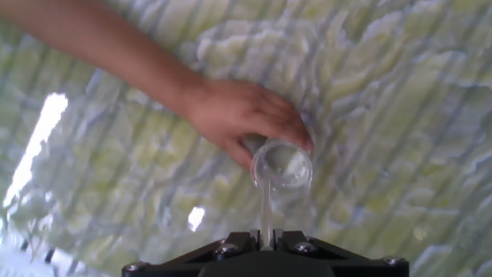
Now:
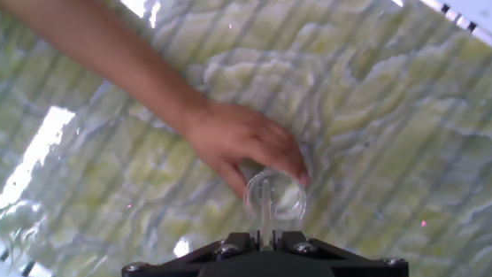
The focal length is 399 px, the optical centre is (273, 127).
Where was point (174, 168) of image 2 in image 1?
[179, 148]
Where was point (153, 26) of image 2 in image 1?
[139, 8]
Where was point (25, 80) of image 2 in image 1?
[18, 74]
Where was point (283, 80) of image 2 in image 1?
[278, 49]
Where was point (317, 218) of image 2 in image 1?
[324, 181]
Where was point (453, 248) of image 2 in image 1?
[459, 198]
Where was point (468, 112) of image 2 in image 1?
[467, 64]
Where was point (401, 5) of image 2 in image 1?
out of view
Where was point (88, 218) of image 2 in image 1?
[101, 203]
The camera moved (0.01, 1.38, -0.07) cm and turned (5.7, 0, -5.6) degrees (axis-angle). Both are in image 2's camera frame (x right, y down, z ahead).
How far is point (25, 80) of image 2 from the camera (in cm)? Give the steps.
In image 1: (18, 74)
Lens distortion: small
Without the rotation = (18, 74) rotated by (-5.7, 0, 5.6) degrees = (25, 90)
Parallax in y = 90 - 80 = 10 px
Pixels from centre = 90 - 127 = -37 px
Depth = (focal length × move down - pixels from centre × move ahead) / parallax = (399 × 1.38 - (-37) × (-0.07)) / 10 = (550.62 - 2.59) / 10 = 548.03 / 10 = 54.8 cm
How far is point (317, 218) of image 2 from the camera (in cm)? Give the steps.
In image 1: (324, 181)
Lens distortion: small
Without the rotation = (324, 181) rotated by (-5.7, 0, 5.6) degrees = (317, 227)
Parallax in y = 227 - 218 = 9 px, too small to triangulate
Estimated depth ≈ 55.3 cm
